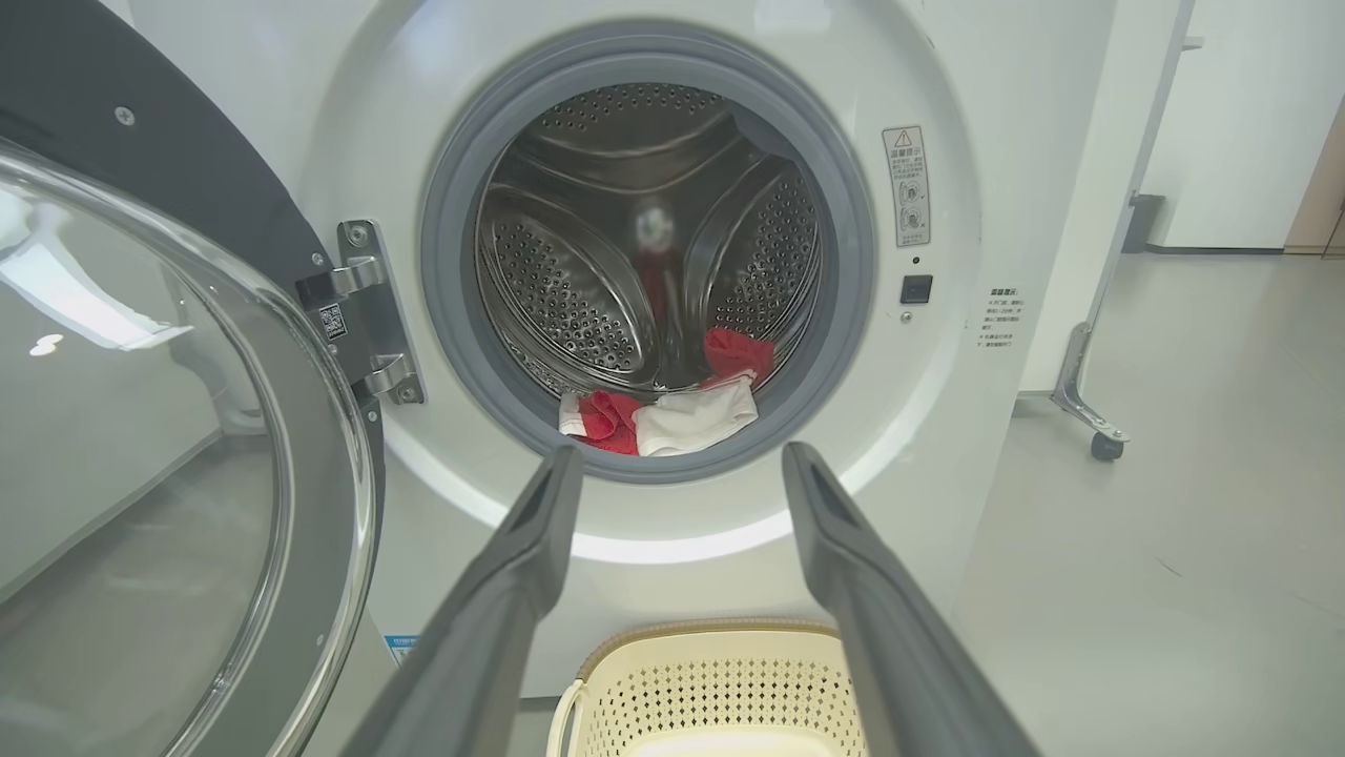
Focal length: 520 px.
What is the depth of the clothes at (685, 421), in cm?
45.7
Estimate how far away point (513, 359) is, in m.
0.425
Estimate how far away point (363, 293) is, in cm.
37.4
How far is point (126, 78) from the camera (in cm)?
19.3
